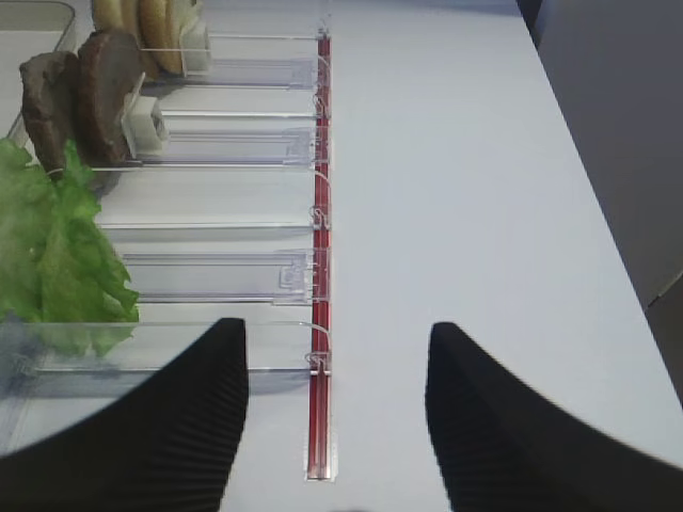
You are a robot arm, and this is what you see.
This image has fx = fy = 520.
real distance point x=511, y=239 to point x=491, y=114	5.2 in
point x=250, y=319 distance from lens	12.5 in
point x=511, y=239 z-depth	14.3 in
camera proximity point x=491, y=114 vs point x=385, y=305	point x=385, y=305
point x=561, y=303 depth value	13.1 in
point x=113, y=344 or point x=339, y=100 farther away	point x=339, y=100
